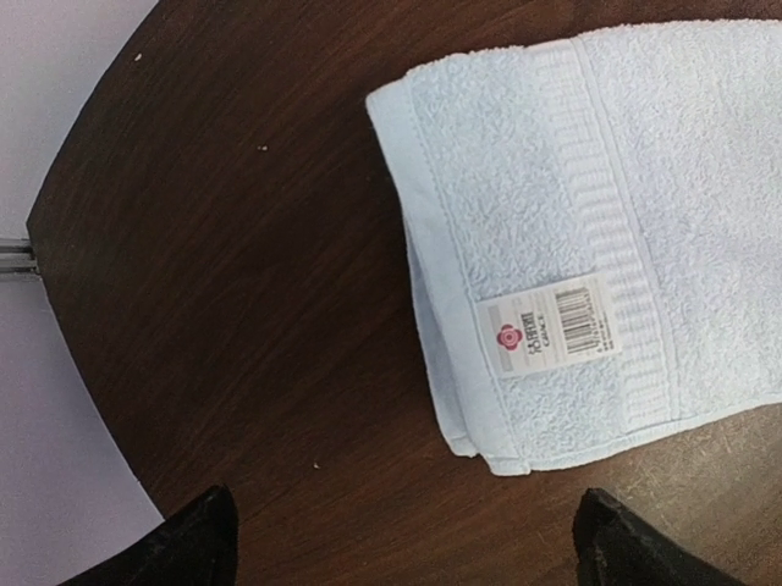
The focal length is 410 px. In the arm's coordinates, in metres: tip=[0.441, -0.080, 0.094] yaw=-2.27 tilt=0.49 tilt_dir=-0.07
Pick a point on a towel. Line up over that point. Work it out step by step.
Towel: pixel (588, 180)
Spot straight below the gripper: (459, 429)
Gap right in the picture ≈ 0.050 m
Gap up in the picture ≈ 0.099 m
Picture right, in the arm's axes = (cos(yaw), sin(yaw)) = (cos(-2.27), sin(-2.27)) = (-0.644, -0.765)
Picture up, in the arm's axes = (-sin(yaw), cos(yaw)) = (0.765, -0.644)
Move = gap right × picture right + gap up × picture up = 0.050 × (-0.644, -0.765) + 0.099 × (0.765, -0.644) = (0.044, -0.102) m
Goal = tip + move = (0.441, -0.080) + (0.044, -0.102) = (0.485, -0.182) m
Distance to move = √(0.044² + (-0.102)²) = 0.111 m
Lined up before the move (within 0.02 m)? 0.111 ≥ 0.02, so no
